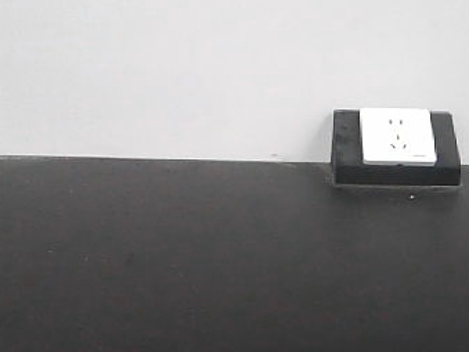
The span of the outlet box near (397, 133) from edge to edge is 3.4 inches.
